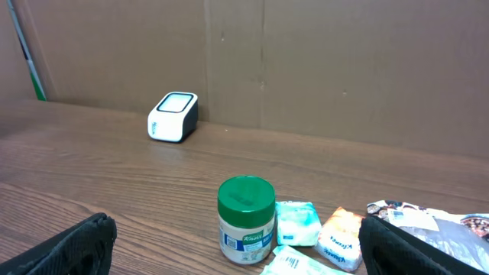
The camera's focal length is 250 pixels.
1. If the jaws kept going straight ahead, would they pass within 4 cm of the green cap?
nope
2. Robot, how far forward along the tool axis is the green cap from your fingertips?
15.3 cm
